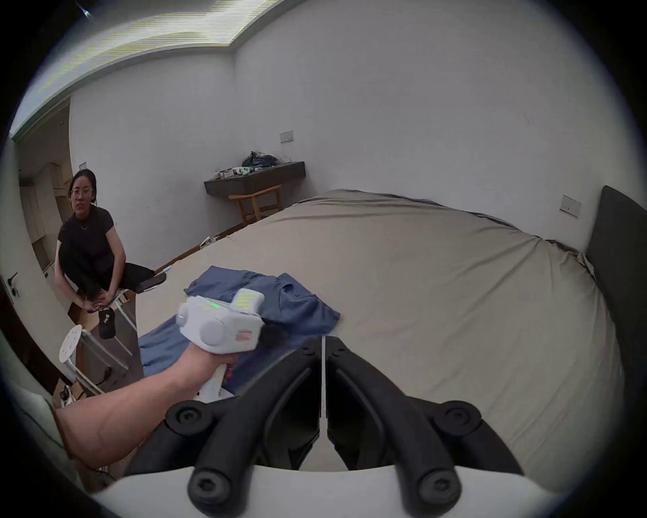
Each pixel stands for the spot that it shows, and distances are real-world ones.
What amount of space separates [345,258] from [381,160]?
88.1cm

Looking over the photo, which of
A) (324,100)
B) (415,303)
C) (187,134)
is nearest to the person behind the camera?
(415,303)

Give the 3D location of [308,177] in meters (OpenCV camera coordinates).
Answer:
(-0.125, -0.720, 1.594)

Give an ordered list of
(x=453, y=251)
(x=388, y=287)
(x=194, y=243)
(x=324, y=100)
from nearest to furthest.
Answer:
1. (x=388, y=287)
2. (x=453, y=251)
3. (x=324, y=100)
4. (x=194, y=243)

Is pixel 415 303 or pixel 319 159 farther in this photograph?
pixel 319 159

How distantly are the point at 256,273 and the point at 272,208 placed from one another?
3.806 feet

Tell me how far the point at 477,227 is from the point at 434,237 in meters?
0.32

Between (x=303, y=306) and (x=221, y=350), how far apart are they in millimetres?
222

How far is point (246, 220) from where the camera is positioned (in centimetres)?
165.2

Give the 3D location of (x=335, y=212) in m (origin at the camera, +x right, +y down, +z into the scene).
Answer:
(0.065, -0.251, 1.002)

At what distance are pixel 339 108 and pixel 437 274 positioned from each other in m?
1.27

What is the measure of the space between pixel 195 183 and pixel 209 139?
505 millimetres

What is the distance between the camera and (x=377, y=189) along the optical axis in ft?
4.15

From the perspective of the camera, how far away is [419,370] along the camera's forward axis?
29.6cm

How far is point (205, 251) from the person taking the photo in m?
0.82

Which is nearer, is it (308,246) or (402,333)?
(402,333)

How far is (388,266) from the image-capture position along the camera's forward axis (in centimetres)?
57.6

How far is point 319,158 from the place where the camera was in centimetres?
142.3

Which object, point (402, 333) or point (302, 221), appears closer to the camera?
point (402, 333)

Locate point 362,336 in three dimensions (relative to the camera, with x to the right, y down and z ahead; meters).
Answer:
(0.085, 0.164, 0.385)

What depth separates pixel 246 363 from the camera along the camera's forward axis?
1.122ft

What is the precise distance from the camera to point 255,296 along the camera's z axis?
1.101 feet

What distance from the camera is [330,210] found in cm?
104.1
